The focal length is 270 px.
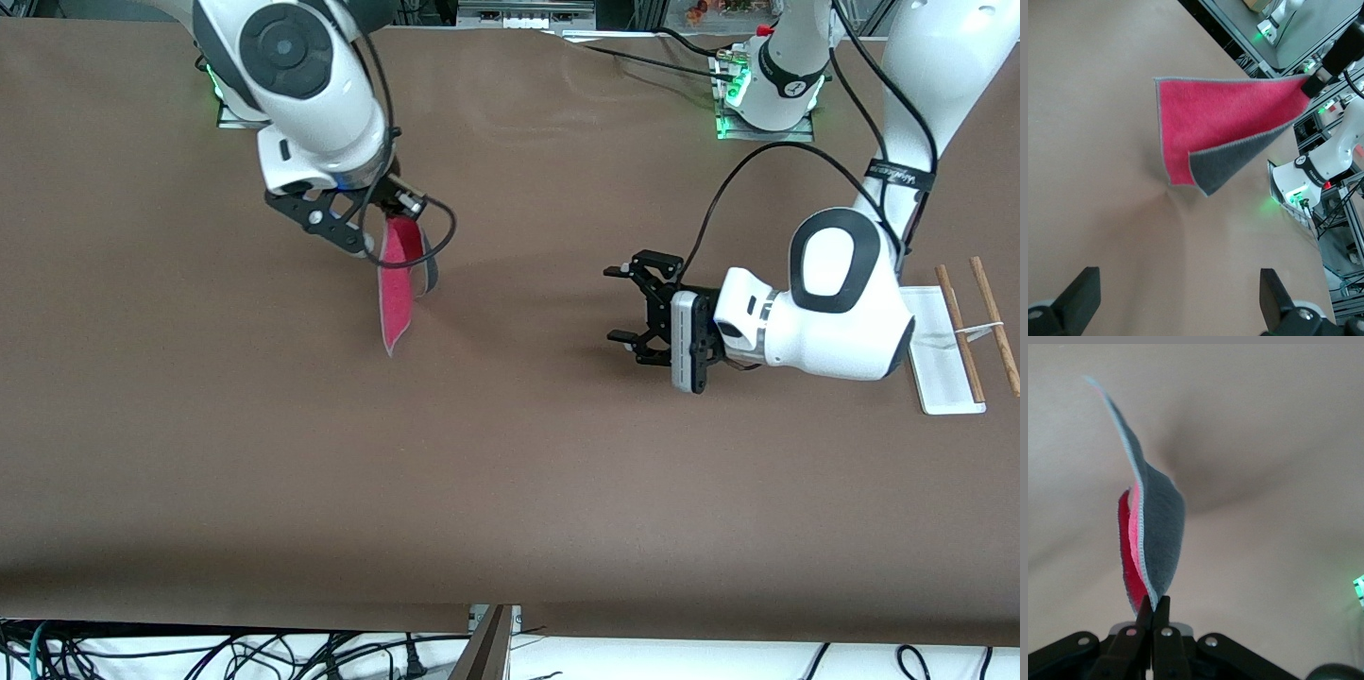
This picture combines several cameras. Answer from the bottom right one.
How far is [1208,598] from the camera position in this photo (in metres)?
0.545

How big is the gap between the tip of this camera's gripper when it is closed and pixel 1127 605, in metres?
0.395

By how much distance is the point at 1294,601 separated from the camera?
579 millimetres

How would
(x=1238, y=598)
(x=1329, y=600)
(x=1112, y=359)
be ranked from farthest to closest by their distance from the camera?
(x=1329, y=600)
(x=1238, y=598)
(x=1112, y=359)

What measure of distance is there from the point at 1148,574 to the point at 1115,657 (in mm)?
65

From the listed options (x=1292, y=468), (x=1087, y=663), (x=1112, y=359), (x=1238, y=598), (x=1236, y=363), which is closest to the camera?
(x=1087, y=663)

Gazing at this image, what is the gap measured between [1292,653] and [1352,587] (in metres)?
0.195

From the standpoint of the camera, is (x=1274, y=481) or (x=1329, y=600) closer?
(x=1274, y=481)

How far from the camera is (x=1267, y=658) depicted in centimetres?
61.4

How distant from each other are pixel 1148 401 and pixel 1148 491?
0.280 metres

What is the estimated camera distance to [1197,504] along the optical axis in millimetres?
484

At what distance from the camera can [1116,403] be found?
41.5cm

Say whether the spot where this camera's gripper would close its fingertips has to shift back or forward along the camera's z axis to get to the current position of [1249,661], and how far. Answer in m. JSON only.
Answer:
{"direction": "back", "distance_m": 0.064}

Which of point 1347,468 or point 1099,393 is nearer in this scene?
point 1099,393

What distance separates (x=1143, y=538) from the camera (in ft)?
0.560

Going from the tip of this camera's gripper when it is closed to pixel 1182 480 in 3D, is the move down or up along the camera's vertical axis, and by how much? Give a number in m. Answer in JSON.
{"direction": "up", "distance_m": 0.114}

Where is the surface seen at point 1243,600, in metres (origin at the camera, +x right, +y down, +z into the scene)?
(0.095, 0.180, 0.558)

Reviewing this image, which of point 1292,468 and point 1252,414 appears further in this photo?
point 1292,468

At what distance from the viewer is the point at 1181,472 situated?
46.2 cm

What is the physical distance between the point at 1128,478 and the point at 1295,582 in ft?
1.278

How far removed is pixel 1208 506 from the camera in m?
0.488

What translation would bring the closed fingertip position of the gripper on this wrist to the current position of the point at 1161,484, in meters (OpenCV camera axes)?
(-0.004, -0.082, 0.051)

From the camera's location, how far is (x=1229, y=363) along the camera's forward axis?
0.425 m

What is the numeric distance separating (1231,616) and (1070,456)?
1.426 ft

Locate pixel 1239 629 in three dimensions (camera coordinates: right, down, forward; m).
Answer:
(0.092, 0.248, 0.579)

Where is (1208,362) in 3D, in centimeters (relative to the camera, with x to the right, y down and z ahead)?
(1.9, -23.1, 41.9)

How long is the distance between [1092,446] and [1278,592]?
452 millimetres
